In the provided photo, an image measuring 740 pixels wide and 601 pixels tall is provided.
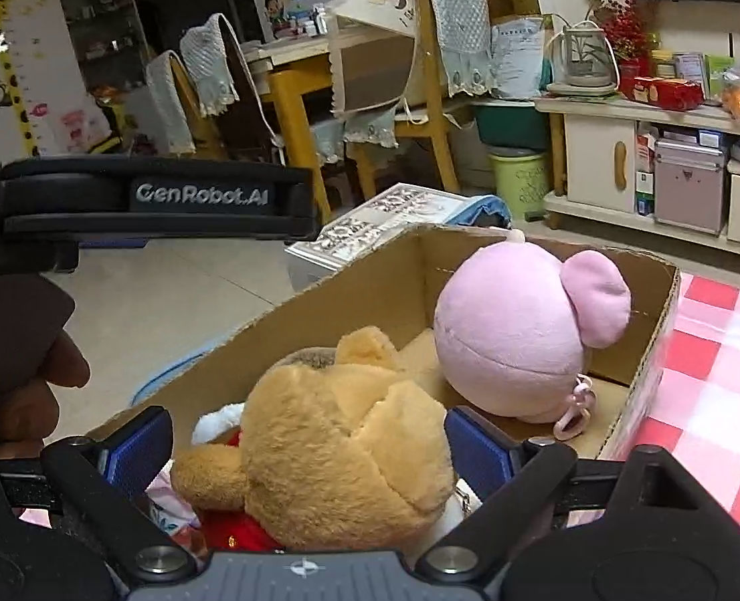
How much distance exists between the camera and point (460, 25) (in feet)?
4.865

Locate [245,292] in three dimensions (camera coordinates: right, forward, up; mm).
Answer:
(-412, 1635, 27)

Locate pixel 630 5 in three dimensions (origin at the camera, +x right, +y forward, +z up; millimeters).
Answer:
(846, 1210, 900)

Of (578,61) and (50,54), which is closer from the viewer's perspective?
(578,61)

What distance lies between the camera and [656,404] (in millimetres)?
329

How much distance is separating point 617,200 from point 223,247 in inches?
60.28

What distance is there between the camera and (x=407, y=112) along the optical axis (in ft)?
5.405

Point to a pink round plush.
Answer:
(517, 333)

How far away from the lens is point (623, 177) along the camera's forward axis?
1314 millimetres

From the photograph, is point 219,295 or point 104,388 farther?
point 219,295

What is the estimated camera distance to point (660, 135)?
117.7cm

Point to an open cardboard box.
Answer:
(403, 273)

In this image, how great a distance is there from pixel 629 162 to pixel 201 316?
140.8 cm

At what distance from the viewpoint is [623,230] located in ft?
4.714

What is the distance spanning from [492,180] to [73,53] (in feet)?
10.093

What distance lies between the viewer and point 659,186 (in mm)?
1207

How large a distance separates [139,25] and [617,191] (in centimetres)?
408.4

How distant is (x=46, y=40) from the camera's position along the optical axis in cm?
272.2

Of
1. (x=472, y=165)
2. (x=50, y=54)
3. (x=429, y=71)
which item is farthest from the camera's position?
(x=50, y=54)
